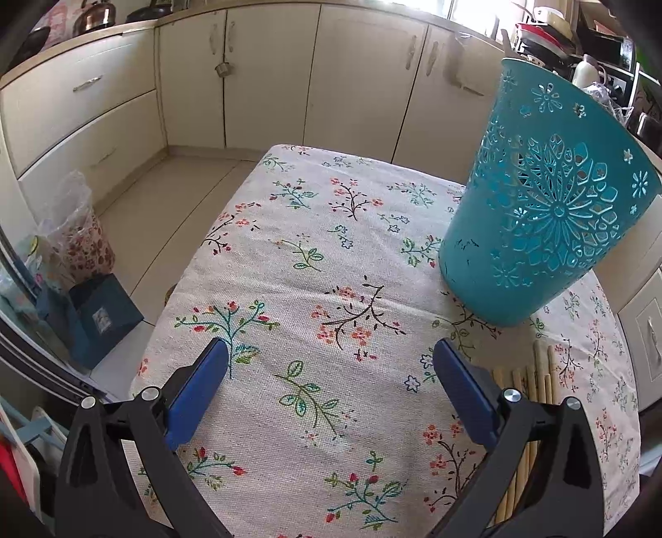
<question>Need to know the nearer one: the spot at (129, 200) or the spot at (450, 102).
a) the spot at (129, 200)
b) the spot at (450, 102)</question>
<answer>b</answer>
<question>Does the spot at (517, 351) or the spot at (258, 452) sit farther from the camera?
a) the spot at (258, 452)
b) the spot at (517, 351)</question>
<answer>b</answer>
<question>Next: the spot at (464, 70) or the spot at (225, 157), which is closer to the camera?
a) the spot at (225, 157)
b) the spot at (464, 70)</question>
<answer>b</answer>
<question>What depth would a depth sensor at the camera report for the spot at (234, 76)?
a) 28.8 inches
b) 15.4 inches
c) 53.7 inches
d) 100.2 inches</question>
<answer>a</answer>
<question>Not the pixel distance, the real one: how far is the spot at (225, 157) from the spot at (517, 351)?
a) 25.0 inches
b) 48.3 inches
c) 179.7 inches
d) 93.2 inches</question>
<answer>b</answer>
